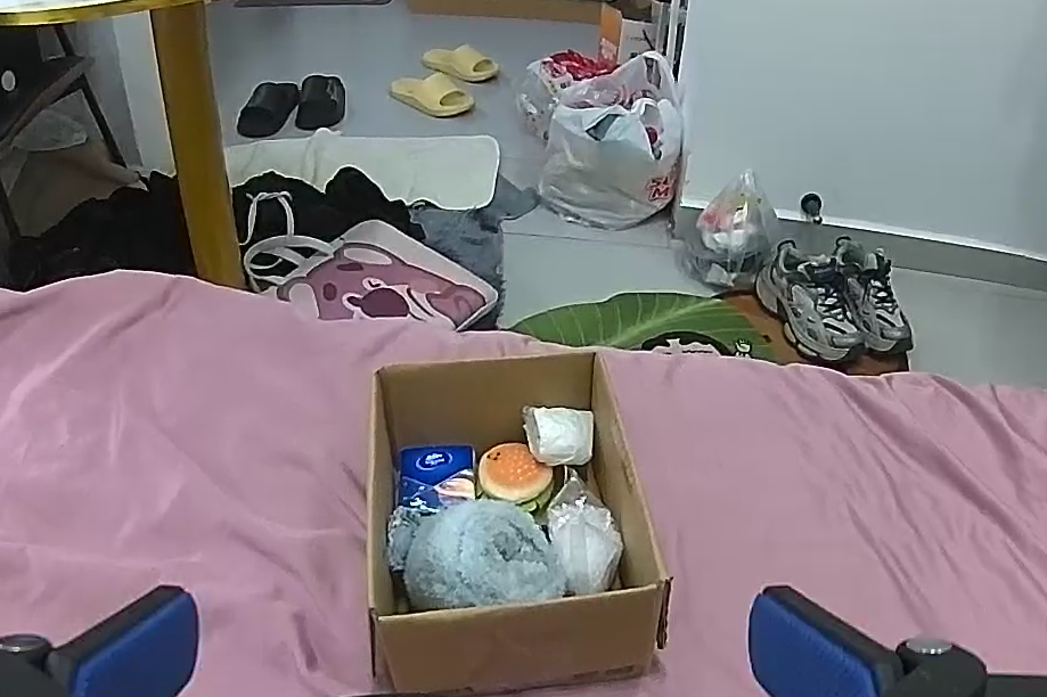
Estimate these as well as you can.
does moving the white plastic bag @ 614,128 to the cardboard box @ 602,637 mean bringing it closer to the camera or farther from the camera?
(1) farther
(2) closer
2
Looking at the frame, which way is the white plastic bag @ 614,128 from the cardboard box @ 602,637, up or down?
(1) up
(2) down
1
Does the white plastic bag @ 614,128 measure less than 500 millimeters in width?
(1) Yes
(2) No
1
